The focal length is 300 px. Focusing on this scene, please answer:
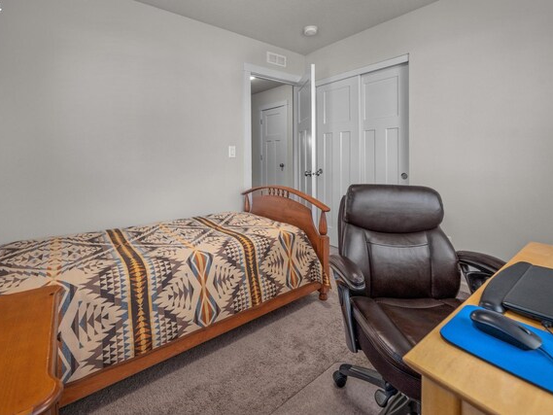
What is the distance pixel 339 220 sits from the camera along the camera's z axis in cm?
170

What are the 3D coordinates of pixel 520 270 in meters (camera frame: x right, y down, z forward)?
(0.84, 0.22, 1.08)

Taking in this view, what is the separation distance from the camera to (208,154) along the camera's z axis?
3190 mm

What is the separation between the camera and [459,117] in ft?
8.70

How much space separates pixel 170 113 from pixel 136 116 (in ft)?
1.06

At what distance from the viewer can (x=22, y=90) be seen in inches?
86.2

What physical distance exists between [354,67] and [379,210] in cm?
239

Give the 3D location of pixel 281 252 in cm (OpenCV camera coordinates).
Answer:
(3, 33, 221)

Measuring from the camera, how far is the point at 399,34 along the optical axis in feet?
9.83

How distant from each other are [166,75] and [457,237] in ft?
10.1

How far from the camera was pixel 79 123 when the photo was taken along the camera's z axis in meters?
2.43

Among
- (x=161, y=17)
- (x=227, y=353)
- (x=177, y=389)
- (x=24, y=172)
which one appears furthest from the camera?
(x=161, y=17)

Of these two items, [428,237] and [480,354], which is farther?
[428,237]

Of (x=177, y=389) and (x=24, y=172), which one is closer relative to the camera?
(x=177, y=389)

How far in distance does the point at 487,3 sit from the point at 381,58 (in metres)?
0.93

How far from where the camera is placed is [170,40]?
2.85 m

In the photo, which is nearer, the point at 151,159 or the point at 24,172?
the point at 24,172

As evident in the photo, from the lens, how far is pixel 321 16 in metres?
2.93

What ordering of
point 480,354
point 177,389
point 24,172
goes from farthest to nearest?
point 24,172 > point 177,389 > point 480,354

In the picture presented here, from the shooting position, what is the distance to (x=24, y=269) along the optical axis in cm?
152

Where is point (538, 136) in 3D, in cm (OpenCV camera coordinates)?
(190, -52, 226)

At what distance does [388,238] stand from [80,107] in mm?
2524

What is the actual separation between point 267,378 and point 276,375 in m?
0.05
